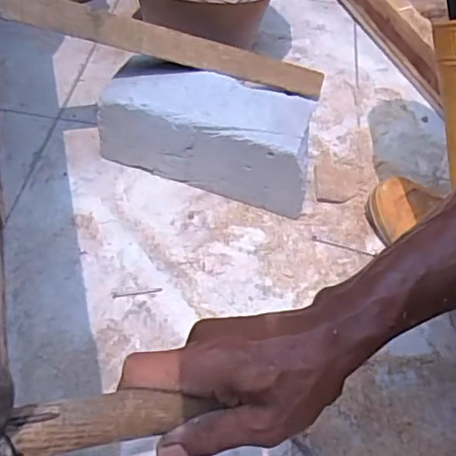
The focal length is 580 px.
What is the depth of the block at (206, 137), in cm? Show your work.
Edges: (97, 103), (307, 161)
True span ≈ 26.0 cm
Span in the image = √((307 − 97)² + (161 − 103)²) = 218 px
Distance from the camera = focal length × true span ÷ span in the image = 580 × 26.0 ÷ 218 = 69.2 cm
